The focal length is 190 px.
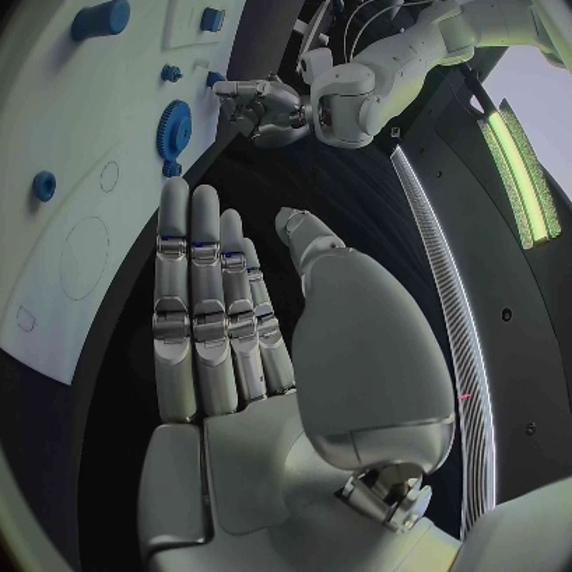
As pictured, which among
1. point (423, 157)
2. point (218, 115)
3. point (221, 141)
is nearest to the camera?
point (218, 115)

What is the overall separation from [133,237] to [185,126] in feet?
0.425

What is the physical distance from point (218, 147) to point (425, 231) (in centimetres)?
179.9

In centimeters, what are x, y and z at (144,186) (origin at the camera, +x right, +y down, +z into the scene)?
(-17.5, -9.6, 18.4)

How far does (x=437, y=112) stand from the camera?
134.5 cm

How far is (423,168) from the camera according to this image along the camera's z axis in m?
1.559

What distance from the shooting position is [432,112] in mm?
1409

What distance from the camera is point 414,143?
1.719 metres

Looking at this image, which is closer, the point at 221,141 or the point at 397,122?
the point at 221,141

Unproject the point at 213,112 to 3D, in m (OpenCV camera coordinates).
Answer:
(-0.135, -0.247, 0.271)

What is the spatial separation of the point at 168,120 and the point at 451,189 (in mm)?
1973

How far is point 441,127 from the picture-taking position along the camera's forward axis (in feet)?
4.258

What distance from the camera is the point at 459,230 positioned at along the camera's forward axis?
1086 mm

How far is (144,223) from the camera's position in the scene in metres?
0.212

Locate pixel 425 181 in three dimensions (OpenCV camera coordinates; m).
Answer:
(1.444, -0.884, 1.509)

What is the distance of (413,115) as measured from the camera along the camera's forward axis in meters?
1.700

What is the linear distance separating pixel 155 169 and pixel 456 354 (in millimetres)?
1610

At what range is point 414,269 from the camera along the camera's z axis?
1.189 meters

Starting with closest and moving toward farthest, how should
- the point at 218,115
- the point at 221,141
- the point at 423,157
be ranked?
the point at 218,115 < the point at 221,141 < the point at 423,157

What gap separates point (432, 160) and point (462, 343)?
150.6cm

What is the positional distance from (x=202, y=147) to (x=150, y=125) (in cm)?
16.8
